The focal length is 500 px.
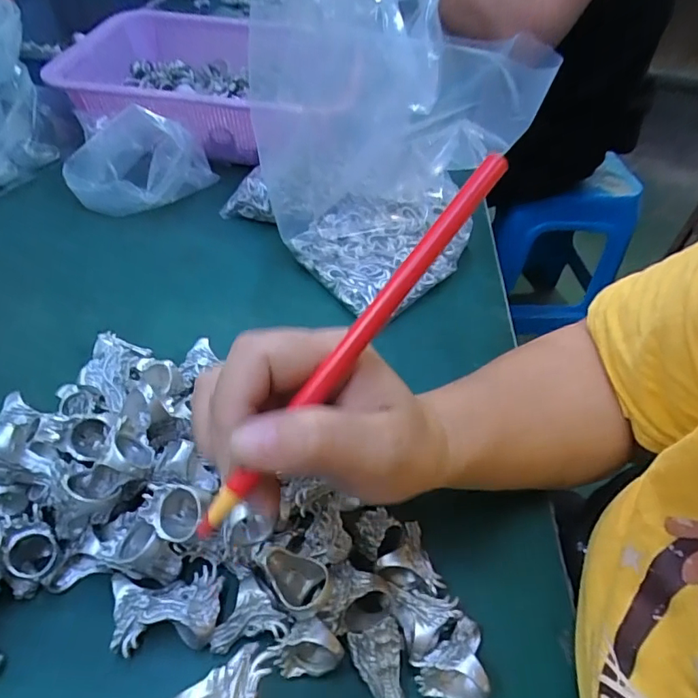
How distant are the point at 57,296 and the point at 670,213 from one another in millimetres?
1682

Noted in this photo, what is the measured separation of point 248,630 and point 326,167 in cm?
38.1

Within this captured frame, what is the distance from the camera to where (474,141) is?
1.203 ft

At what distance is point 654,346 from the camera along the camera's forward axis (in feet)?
0.82

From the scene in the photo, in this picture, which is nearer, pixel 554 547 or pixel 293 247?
pixel 554 547

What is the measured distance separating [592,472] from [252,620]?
201 millimetres

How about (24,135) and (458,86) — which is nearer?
(458,86)

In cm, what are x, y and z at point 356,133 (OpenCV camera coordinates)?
(0.7, -19.8, 46.3)

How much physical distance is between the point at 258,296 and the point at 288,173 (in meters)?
0.13

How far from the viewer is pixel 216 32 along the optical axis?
587 millimetres

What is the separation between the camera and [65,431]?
25.9cm

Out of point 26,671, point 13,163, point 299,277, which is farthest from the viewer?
point 13,163

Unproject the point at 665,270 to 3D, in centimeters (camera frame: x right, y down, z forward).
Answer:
(17.6, -4.4, 28.0)

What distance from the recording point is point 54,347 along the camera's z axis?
374 mm

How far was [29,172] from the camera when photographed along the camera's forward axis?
20.02 inches

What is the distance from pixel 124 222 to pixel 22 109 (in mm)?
175

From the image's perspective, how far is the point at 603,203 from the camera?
0.96 metres

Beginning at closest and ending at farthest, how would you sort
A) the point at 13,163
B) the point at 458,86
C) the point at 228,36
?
the point at 458,86
the point at 13,163
the point at 228,36

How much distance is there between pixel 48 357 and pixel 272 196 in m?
0.23

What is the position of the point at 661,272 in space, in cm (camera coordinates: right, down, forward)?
(17.5, -4.3, 28.2)

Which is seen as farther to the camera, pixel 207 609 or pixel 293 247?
pixel 293 247

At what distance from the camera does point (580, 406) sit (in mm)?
271

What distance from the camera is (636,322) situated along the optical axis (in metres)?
0.27
